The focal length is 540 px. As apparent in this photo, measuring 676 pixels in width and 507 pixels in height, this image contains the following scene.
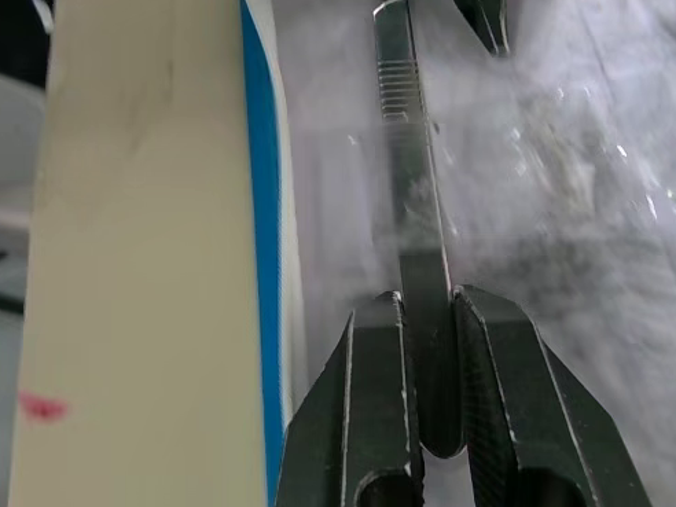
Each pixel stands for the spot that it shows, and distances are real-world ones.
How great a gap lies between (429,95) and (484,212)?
0.030 metres

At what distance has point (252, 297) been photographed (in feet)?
0.354

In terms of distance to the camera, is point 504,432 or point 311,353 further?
point 311,353

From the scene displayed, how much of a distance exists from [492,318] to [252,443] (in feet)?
0.162

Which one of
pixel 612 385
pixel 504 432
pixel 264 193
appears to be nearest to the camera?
pixel 504 432

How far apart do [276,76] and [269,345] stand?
61 mm

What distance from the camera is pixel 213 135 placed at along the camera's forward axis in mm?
124

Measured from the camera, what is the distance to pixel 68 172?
0.125 meters

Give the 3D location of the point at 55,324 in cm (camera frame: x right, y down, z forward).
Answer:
(-5.7, 1.5, 11.2)

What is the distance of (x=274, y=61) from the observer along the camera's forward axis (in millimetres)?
126

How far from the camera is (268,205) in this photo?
0.372ft

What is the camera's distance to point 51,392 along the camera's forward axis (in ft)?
0.349

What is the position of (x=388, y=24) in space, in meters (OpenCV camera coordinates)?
(0.012, -0.053, 0.124)

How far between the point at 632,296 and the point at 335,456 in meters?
0.069

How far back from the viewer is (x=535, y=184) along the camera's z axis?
0.351 feet

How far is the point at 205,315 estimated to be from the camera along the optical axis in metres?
0.108

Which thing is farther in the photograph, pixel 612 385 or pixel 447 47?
pixel 447 47

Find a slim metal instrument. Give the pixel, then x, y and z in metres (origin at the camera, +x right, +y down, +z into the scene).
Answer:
(411, 182), at (0.015, -0.014, 0.108)
